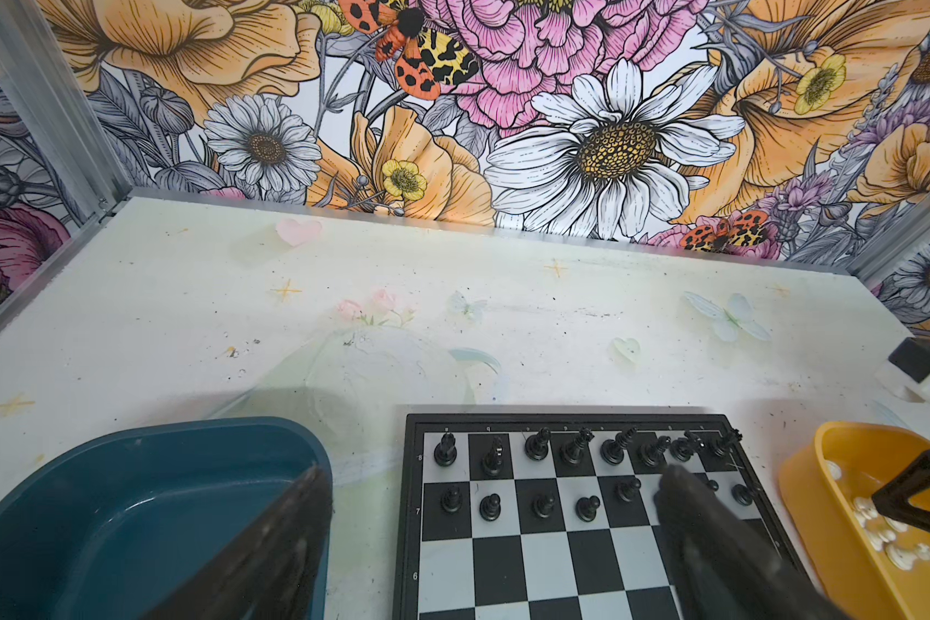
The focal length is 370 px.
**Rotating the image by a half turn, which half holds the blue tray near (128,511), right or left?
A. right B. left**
A.

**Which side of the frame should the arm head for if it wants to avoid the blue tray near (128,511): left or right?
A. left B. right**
B.

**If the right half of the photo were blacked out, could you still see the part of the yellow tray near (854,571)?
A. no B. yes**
A.

